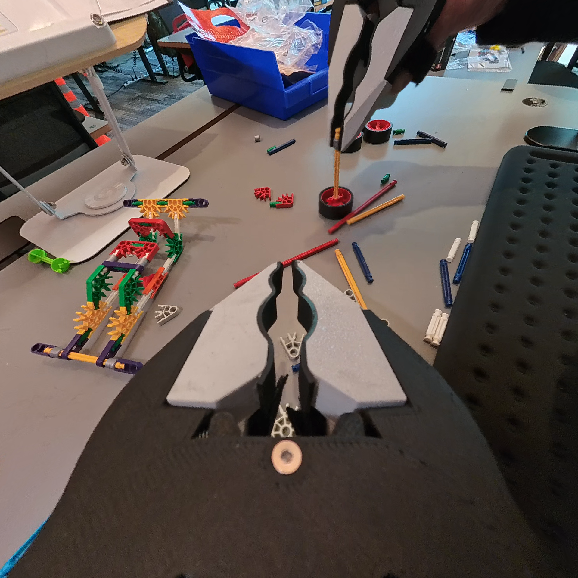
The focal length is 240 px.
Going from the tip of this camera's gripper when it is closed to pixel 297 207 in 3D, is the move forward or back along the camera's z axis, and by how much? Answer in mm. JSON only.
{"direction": "forward", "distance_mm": 177}

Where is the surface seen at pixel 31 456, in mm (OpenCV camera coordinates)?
(-207, 134, 195)

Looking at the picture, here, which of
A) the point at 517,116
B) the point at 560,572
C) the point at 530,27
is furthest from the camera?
the point at 517,116

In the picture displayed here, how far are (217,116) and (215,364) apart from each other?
60.2 cm

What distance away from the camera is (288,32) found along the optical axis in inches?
17.61

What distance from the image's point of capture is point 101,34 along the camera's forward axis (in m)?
0.258

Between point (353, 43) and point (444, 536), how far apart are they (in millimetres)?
302

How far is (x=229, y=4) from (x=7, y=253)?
18.172 ft

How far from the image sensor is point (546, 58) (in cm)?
166.9

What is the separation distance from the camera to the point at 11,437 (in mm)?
204

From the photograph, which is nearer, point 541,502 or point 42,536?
point 42,536

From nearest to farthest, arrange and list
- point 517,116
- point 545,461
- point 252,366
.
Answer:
point 252,366
point 545,461
point 517,116

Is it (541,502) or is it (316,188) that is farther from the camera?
(316,188)

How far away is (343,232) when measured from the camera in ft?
0.968

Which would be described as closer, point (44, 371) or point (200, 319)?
point (200, 319)

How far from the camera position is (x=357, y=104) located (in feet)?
0.714

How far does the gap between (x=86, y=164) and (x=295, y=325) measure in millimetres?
520

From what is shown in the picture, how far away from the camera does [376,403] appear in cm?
6.3

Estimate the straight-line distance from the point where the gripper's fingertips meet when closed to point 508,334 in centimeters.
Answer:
18.4

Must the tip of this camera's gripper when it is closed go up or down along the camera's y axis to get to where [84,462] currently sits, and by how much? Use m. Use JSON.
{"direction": "down", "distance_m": 0.053}

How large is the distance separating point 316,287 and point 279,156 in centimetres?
37.0

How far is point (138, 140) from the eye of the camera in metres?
0.489

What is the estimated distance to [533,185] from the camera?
10.83 inches

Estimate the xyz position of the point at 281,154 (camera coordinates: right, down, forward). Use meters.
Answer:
(-0.013, -0.226, 0.407)

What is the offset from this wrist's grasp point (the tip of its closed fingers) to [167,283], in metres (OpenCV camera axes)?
(-0.140, 0.009, 0.128)

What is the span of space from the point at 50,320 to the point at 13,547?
19.0 centimetres

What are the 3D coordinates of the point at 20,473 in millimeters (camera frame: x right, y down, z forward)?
(-210, 144, 189)
